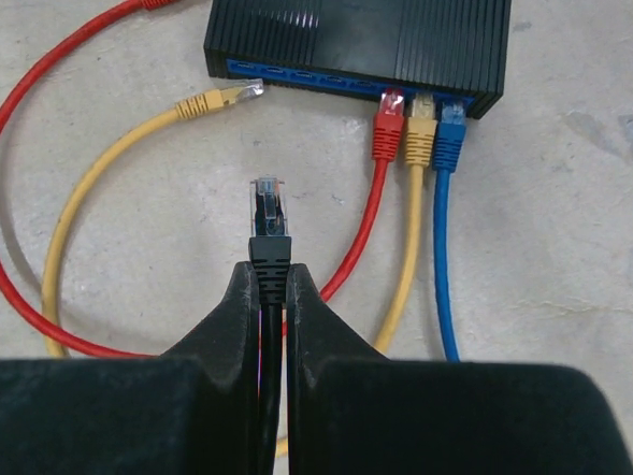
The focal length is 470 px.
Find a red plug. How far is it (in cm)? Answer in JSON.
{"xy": [389, 117], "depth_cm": 21.9}
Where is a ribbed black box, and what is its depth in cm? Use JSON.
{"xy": [335, 26], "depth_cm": 21.6}
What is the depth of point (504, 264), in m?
0.225
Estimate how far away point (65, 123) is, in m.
0.235
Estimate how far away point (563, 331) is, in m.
0.220
